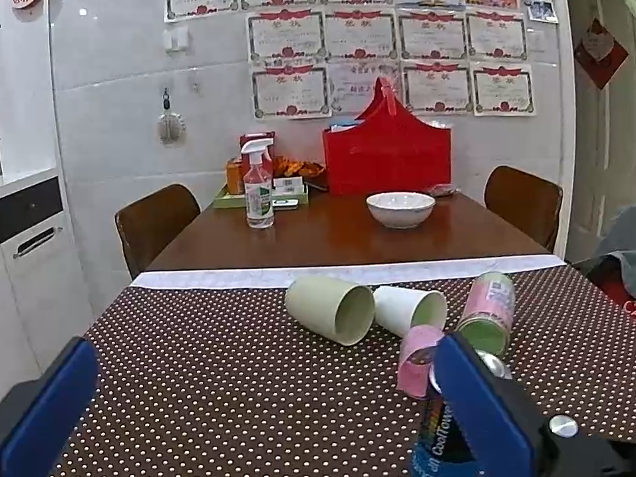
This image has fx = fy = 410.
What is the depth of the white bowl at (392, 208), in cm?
97.6
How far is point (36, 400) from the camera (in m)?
0.076
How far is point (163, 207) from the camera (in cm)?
117.1
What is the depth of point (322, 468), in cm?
31.9
